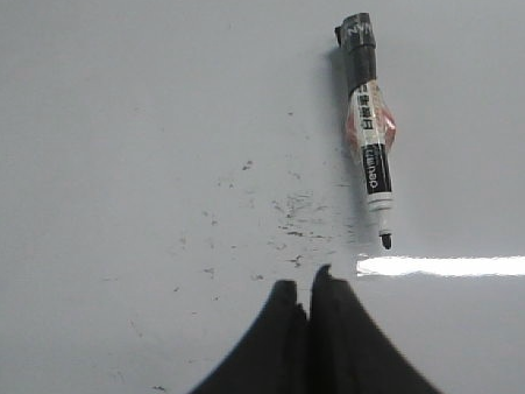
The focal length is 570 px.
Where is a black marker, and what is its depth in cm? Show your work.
Location: (369, 131)
Endpoints: (344, 20), (389, 209)
Apparent size = sqrt((389 - 344)**2 + (209 - 20)**2) = 194 px
True size ~ 11.6 cm
Depth = focal length * true size / apparent size = 570 * 11.6 / 194 = 34.1 cm
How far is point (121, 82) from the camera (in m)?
0.355
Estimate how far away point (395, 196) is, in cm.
34.2
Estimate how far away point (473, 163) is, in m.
0.344
